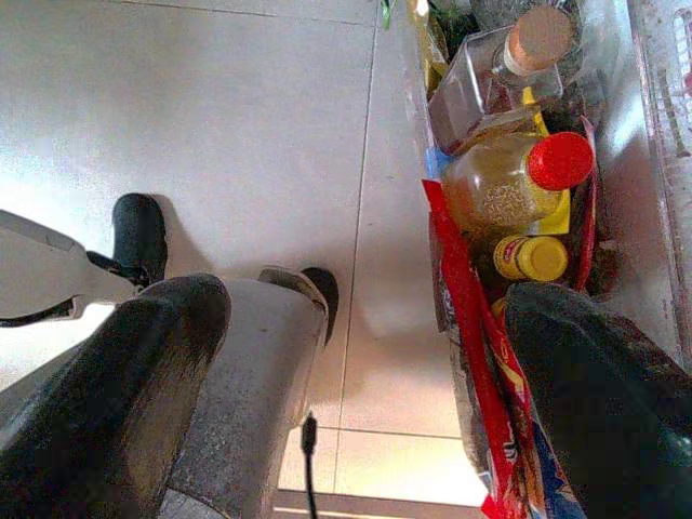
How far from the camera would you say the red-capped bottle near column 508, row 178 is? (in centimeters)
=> 31.6 cm
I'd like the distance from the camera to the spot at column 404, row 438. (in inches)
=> 26.2 in
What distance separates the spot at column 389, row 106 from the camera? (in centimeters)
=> 62.7 cm
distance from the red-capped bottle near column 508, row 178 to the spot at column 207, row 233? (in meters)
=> 0.461 m
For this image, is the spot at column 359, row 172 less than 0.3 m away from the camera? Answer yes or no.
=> no
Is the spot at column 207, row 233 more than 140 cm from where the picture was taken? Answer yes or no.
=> no
